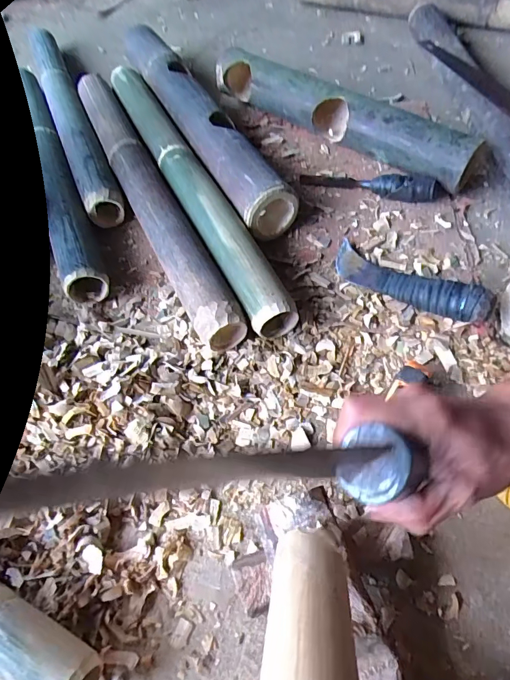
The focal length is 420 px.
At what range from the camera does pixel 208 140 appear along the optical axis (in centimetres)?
64.1

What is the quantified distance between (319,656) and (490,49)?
0.972 meters

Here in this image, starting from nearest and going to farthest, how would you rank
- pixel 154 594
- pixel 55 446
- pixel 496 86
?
pixel 154 594 → pixel 55 446 → pixel 496 86

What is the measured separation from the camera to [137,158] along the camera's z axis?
25.79 inches

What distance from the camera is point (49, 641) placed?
0.352 m

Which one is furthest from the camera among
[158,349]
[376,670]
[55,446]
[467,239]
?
[467,239]

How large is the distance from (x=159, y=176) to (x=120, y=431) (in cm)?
38.9

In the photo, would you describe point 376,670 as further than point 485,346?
No

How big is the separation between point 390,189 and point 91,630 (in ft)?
2.098

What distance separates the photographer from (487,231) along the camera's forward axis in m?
0.588

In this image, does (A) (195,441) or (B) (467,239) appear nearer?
(A) (195,441)

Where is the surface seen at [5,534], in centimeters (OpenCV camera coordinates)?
(-24.7, 19.3, 41.7)

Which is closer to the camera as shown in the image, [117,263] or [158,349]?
[158,349]

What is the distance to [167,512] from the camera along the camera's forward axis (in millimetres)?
447

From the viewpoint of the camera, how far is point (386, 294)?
536 millimetres

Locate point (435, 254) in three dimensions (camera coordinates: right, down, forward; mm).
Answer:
(244, -116, 567)

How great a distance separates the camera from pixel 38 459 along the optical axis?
0.448 metres

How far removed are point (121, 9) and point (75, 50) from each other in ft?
0.698

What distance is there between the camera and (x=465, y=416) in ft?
0.772

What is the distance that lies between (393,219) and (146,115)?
0.466m

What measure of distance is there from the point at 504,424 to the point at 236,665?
1.069 feet

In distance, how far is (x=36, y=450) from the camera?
1.506 ft

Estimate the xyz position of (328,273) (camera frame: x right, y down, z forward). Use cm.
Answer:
(10.1, -9.2, 57.7)
